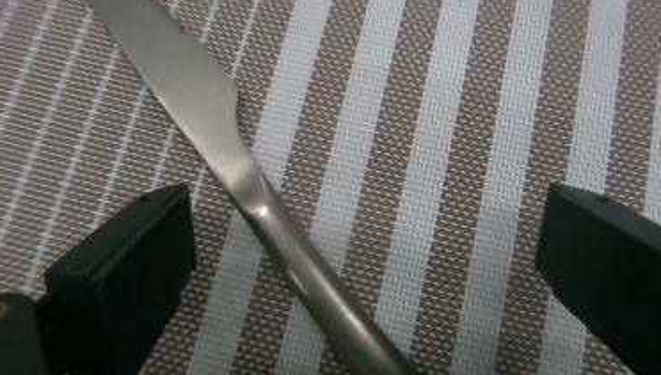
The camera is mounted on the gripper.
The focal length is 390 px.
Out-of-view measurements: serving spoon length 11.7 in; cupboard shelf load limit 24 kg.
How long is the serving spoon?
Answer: 11.7 in
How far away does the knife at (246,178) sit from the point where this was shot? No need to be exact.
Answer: 111 millimetres
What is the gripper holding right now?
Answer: Nothing, it's open.
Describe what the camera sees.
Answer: A silver metal knife lies diagonally across a woven surface with brown and pale stripes. Two dark gripper fingers reach in from the left and right edges, with open space between them.
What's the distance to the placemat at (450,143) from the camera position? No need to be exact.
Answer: 114 millimetres
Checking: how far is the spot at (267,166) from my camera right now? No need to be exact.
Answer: 113 millimetres
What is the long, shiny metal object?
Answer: It is a table knife.
